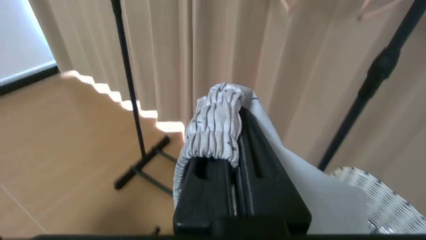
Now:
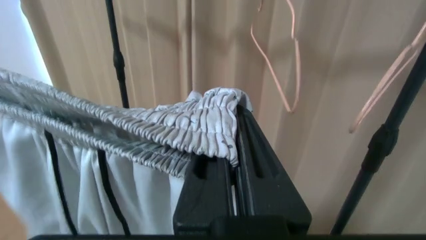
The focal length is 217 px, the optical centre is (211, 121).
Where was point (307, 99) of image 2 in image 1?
[309, 41]
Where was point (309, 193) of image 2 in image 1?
[304, 140]
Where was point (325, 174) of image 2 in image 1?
[321, 121]
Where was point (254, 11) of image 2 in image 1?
out of view
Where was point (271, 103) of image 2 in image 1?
[273, 47]
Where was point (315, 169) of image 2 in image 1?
[312, 117]
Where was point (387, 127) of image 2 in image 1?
[389, 49]
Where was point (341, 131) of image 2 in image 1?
[340, 76]
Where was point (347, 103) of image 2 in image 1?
[350, 46]
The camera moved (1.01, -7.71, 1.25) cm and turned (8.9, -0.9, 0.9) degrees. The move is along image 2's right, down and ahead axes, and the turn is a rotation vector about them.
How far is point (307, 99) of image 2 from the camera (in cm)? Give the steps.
In image 1: (309, 41)
Lens distortion: small
Without the rotation = (309, 41) rotated by (-8.9, 0.9, -0.9) degrees = (308, 76)
Parallax in y = 76 - 99 = -23 px
Pixels from centre = 76 - 121 = -45 px
Depth = (focal length · move down - pixels from centre · move ahead) / parallax = (217 · (-7.71) - (-45) · 1.25) / (-23) = (-1673.07 - (-56.25)) / (-23) = -1616.82 / (-23) = 70.3 cm
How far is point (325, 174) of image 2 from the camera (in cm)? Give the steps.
In image 1: (321, 121)
Lens distortion: small
Without the rotation = (321, 121) rotated by (-8.9, 0.9, -0.9) degrees = (327, 153)
Parallax in y = 153 - 174 = -21 px
Pixels from centre = 153 - 121 = 32 px
Depth = (focal length · move down - pixels from centre · move ahead) / parallax = (217 · (-7.71) - 32 · 1.25) / (-21) = (-1673.07 - 40) / (-21) = -1713.07 / (-21) = 81.6 cm
